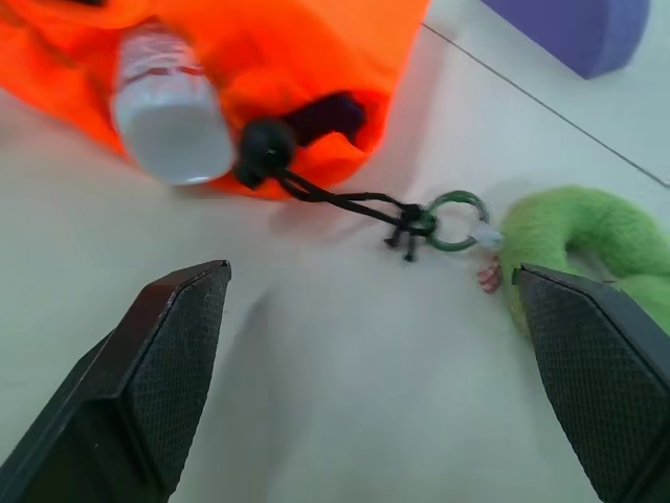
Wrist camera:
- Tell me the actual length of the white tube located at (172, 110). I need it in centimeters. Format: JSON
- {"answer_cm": 5}
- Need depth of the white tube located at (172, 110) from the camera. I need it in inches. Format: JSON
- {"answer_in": 4}
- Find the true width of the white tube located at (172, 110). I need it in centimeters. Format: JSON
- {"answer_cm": 3}
